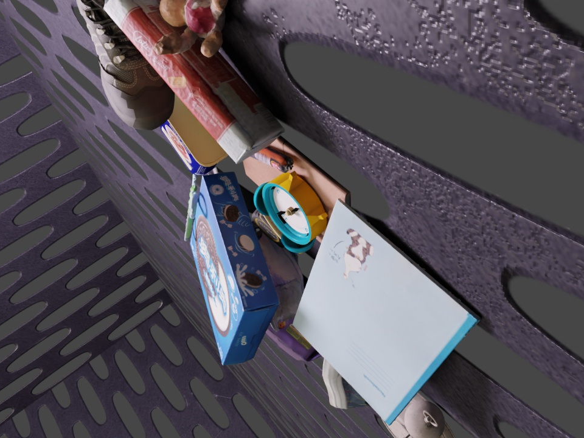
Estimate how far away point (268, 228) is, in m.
0.770
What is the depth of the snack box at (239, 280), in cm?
86.5
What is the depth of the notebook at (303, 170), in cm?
68.0
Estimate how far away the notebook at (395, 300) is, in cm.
63.1
